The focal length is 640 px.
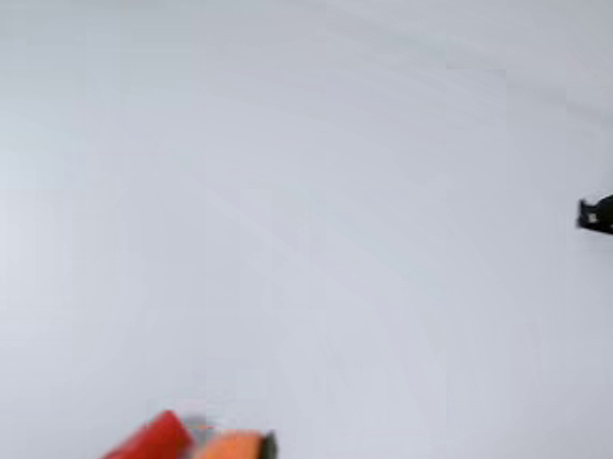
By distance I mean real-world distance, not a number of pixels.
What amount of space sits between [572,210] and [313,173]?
152mm

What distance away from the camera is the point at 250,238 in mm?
324

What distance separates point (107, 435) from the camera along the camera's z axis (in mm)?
230

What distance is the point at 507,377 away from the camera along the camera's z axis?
0.268 m

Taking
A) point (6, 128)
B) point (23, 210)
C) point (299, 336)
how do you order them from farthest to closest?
point (6, 128), point (23, 210), point (299, 336)

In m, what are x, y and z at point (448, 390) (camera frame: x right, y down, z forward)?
(0.060, 0.068, 0.259)

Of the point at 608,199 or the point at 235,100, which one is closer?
the point at 608,199

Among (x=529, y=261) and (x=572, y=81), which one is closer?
(x=529, y=261)

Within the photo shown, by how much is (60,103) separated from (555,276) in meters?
0.306

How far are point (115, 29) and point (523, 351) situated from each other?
37.8 cm

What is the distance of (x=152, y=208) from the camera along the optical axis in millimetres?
335

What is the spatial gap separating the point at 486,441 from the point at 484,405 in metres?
0.017

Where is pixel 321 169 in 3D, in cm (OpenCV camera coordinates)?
(0.9, -3.5, 37.7)

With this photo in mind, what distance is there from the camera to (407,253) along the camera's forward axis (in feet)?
1.066

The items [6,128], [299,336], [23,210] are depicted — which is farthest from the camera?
[6,128]

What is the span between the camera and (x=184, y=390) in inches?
9.79

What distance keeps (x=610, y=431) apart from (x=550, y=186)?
0.174 meters

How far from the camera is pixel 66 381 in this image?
0.812 feet

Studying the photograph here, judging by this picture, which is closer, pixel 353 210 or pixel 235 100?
pixel 353 210

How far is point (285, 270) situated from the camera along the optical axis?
307 mm

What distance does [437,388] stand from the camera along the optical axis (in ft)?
0.853

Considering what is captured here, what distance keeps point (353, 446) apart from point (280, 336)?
0.200ft

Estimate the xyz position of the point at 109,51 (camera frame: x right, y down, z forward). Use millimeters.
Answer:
(-135, -122, 467)
